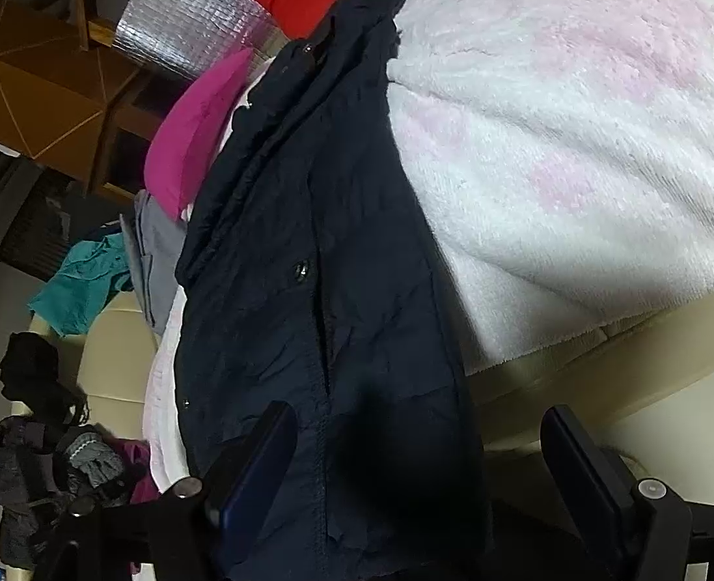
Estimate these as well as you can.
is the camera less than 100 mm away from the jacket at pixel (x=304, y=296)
no
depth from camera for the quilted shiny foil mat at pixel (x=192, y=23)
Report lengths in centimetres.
99.3 cm
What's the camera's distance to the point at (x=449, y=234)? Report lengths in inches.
7.5 in
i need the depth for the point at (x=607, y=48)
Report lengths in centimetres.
13.4 cm
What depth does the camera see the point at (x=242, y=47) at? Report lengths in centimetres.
109.5 cm
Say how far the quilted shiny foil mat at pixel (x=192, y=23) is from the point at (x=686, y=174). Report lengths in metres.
1.365 m
